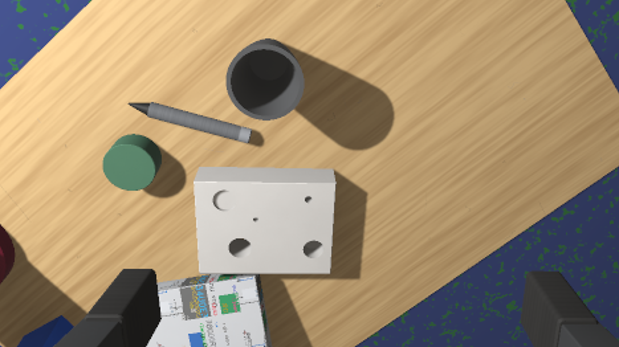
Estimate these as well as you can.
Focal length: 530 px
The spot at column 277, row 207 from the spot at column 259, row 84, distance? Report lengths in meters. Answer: 0.103 m.
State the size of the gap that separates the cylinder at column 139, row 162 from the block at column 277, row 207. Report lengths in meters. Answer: 0.031 m.
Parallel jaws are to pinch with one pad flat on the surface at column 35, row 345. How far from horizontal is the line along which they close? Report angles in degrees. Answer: 0 degrees.
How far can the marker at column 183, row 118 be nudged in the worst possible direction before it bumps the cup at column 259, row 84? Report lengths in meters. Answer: 0.039 m.
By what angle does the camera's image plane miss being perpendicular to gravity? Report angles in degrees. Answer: 25 degrees.
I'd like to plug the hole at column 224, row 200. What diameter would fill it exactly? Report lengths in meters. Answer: 0.020 m.
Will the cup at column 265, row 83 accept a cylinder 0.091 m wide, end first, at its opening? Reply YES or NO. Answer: NO.
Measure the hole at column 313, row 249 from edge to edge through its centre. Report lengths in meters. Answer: 0.018 m.
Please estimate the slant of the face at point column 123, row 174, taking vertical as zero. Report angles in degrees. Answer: 90 degrees.
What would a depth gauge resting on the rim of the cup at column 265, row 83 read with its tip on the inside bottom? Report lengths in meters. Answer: 0.066 m.
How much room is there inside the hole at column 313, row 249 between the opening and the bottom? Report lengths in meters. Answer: 0.016 m.
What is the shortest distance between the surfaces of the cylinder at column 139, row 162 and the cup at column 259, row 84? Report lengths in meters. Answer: 0.097 m.
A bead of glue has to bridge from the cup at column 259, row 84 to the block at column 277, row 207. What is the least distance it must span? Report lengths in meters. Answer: 0.071 m.
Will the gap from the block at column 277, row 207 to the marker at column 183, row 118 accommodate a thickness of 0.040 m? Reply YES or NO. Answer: NO.
